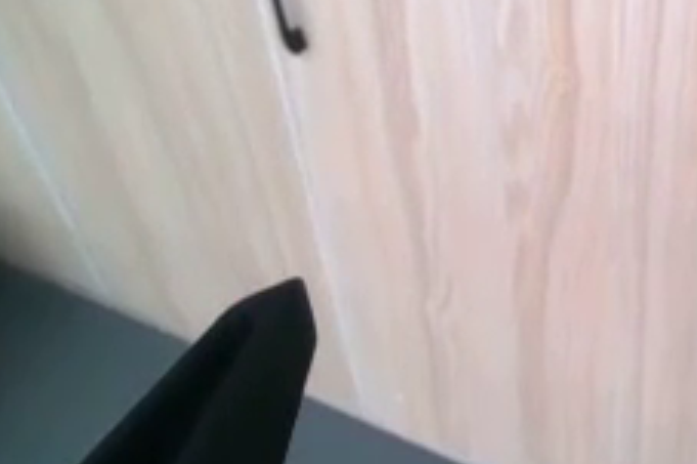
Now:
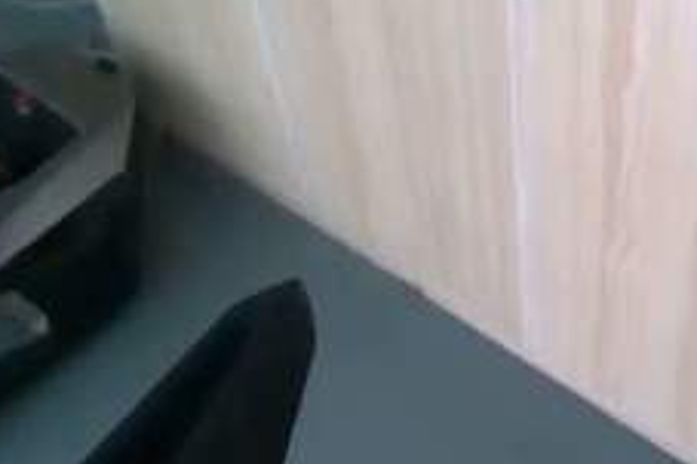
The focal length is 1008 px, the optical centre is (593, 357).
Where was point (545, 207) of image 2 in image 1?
[355, 269]
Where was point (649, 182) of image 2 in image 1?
[457, 234]
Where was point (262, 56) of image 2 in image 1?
[21, 144]
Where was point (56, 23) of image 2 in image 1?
out of view
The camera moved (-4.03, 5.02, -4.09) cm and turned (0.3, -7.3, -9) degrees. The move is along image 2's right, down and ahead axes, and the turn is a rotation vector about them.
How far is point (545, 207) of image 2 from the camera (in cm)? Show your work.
Same point in image 1: (355, 269)
Lens distortion: small
With the camera's turn undone = (355, 269) rotated by (-0.3, 7.3, 9) degrees = (503, 251)
Disparity in y = 251 - 207 = 44 px
Pixels from centre = 251 - 357 = -106 px
Depth = (focal length * move down - pixels from centre * move ahead) / disparity = (1008 * 5.02 - (-106) * (-4.09)) / 44 = (5060.16 - 433.54) / 44 = 4626.62 / 44 = 105.2 cm
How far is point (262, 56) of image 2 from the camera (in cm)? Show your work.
Same point in image 1: (21, 144)
Lens distortion: small
With the camera's turn undone = (21, 144) rotated by (-0.3, 7.3, 9) degrees = (217, 90)
Disparity in x = 217 - 262 = -45 px
Pixels from centre = 217 - 593 = -376 px
Depth = (focal length * move right - pixels from centre * move ahead) / disparity = (1008 * (-4.03) - (-376) * (-4.09)) / (-45) = (-4062.24 - 1537.84) / (-45) = -5600.08 / (-45) = 124.4 cm
